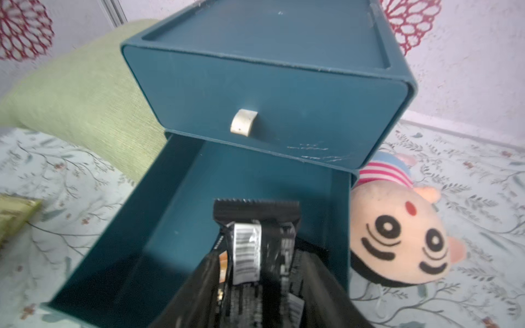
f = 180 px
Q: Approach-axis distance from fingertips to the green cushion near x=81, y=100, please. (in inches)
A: Approximately 8.4 inches.
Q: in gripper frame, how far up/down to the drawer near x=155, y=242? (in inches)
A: Go 2.7 inches down.
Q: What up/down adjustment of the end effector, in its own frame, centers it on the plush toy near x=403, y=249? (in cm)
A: The gripper should go 6.4 centimeters down.
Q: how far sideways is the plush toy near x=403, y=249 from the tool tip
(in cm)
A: Best guess: 13.9 centimeters right.
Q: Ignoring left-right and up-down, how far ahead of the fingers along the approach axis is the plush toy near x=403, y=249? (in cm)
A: Roughly 6.2 centimeters.
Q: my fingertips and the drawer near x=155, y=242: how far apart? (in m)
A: The gap is 0.150 meters.
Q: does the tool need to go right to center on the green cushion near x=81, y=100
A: No.
